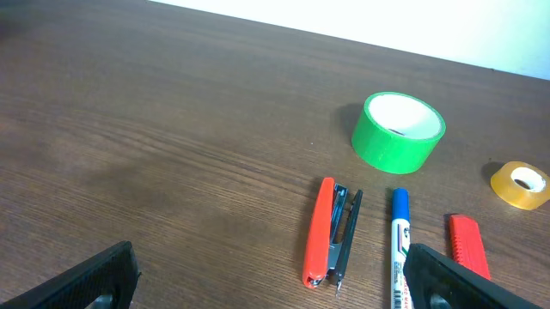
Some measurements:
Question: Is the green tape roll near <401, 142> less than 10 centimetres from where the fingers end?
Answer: no

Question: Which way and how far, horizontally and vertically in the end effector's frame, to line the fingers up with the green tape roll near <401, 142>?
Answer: Aligning the claw with the green tape roll near <401, 142> in the tool frame takes 13.0 centimetres to the right and 3.6 centimetres down.

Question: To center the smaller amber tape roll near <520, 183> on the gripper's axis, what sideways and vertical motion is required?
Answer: You'd move 28.1 centimetres to the right and 9.0 centimetres down.

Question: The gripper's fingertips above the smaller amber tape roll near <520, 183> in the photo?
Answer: No.

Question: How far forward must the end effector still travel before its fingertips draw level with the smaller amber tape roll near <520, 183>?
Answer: 20.3 centimetres forward.

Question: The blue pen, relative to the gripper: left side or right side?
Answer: Right.

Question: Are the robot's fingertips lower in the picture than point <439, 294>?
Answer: No.

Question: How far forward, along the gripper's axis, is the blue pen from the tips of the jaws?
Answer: Looks like 10.5 centimetres.

